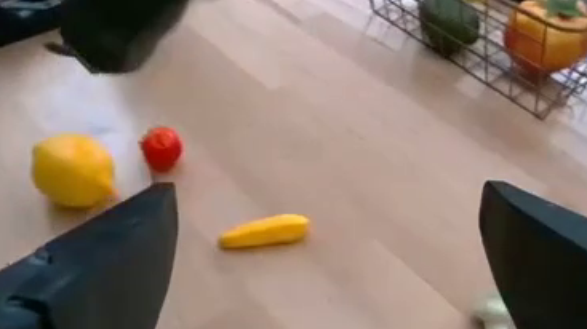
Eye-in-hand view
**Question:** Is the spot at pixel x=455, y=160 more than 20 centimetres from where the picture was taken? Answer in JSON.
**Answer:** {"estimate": true}

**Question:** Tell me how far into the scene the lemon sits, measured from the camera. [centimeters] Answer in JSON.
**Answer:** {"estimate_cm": 38.6}

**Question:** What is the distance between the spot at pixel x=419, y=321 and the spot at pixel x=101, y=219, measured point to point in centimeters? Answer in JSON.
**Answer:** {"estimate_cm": 29.8}

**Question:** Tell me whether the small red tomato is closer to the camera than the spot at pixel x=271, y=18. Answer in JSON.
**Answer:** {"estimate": true}

